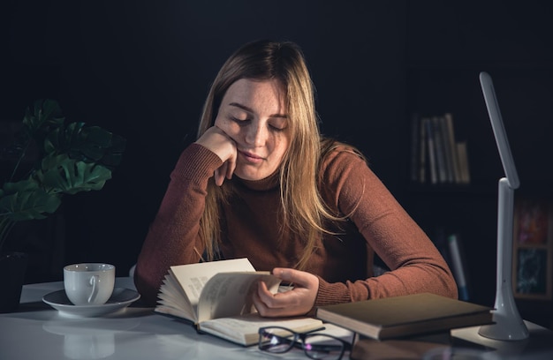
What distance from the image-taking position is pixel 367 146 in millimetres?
3105

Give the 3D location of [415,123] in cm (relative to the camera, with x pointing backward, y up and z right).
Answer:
(-294, 23, 56)

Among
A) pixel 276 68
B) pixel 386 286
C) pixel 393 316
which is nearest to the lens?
pixel 393 316

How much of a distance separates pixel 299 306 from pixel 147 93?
6.65ft

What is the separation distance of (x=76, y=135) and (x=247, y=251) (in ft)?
1.86

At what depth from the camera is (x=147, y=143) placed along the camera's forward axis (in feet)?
10.5

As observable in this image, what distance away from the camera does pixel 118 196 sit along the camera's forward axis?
10.5ft

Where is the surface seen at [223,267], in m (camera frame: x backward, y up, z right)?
(-1.42, -0.17, -0.10)

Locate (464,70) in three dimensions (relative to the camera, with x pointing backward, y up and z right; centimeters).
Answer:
(-297, 44, 76)

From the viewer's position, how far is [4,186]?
4.57 ft

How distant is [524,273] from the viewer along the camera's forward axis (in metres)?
2.91

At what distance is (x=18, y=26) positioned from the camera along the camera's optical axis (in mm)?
3148

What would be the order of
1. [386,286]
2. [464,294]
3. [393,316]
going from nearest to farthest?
[393,316]
[386,286]
[464,294]

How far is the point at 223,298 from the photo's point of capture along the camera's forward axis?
1312mm

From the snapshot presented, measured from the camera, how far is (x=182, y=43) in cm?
316

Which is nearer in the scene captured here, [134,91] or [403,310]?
[403,310]

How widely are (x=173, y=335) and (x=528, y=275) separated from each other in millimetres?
2002

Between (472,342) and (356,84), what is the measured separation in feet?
6.46

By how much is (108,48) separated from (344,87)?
1024 millimetres

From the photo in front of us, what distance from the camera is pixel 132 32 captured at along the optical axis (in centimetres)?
316

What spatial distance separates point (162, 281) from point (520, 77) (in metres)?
2.05

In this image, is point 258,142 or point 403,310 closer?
point 403,310

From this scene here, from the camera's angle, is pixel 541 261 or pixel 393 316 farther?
pixel 541 261
